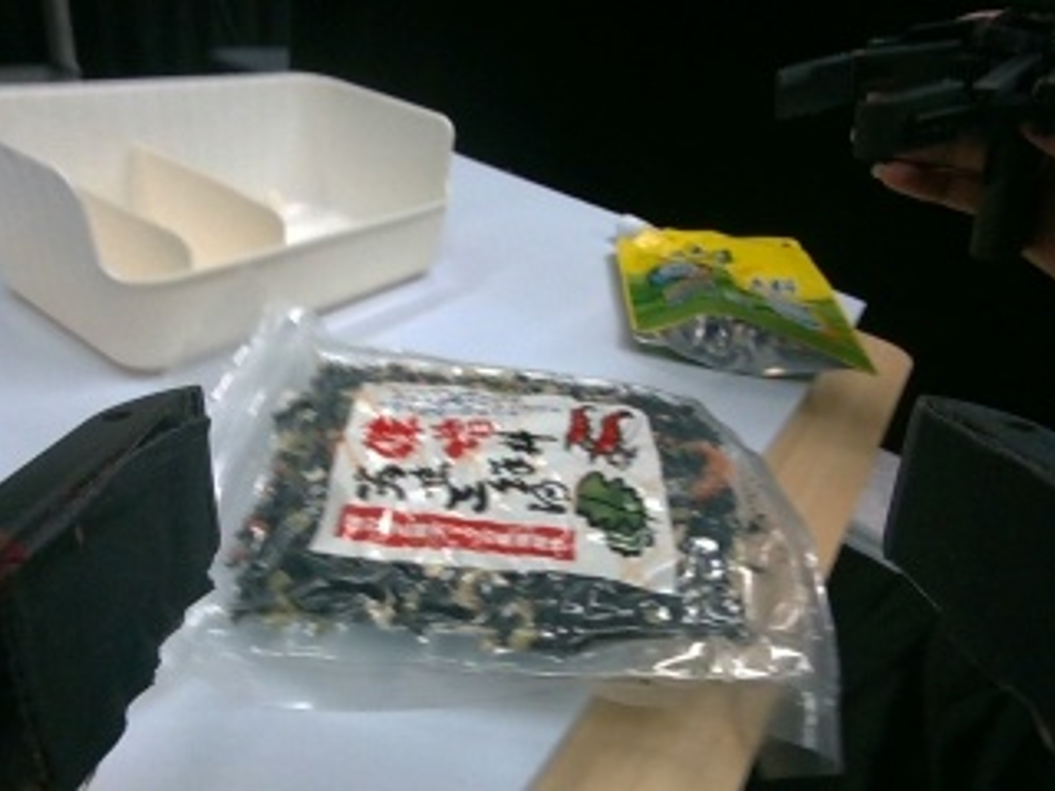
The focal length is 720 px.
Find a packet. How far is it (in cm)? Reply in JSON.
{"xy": [730, 294], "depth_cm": 42.2}
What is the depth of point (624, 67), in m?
0.840
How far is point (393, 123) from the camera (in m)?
0.451
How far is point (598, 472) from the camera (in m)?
0.264
